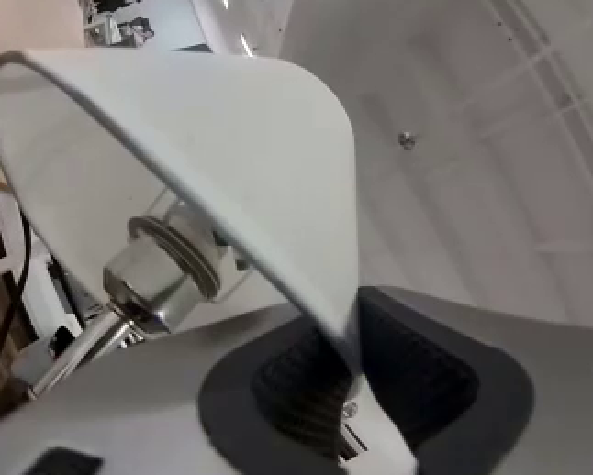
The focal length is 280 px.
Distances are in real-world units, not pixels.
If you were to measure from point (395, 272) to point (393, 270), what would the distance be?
5.6 cm

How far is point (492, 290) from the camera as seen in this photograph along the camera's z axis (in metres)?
3.484

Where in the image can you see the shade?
[184, 147]

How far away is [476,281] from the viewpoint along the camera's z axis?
3.702m

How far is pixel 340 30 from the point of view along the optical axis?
1773mm

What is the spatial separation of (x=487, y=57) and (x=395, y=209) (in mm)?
2995

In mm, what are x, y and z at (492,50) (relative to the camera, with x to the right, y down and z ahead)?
(1716, -1550, 1657)

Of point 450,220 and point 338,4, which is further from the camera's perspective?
point 450,220

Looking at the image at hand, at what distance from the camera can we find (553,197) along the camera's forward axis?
199.7cm

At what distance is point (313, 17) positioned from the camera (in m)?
1.521

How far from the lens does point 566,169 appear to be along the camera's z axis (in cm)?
173.6

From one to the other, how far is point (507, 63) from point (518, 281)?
8.827 feet

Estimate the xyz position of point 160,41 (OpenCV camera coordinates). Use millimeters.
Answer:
(-3233, -4109, 4923)

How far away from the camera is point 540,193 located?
6.898 ft

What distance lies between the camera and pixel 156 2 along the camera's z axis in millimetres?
4832

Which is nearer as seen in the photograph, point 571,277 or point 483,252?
point 571,277

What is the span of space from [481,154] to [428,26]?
151.4cm

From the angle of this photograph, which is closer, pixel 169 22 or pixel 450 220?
pixel 450 220
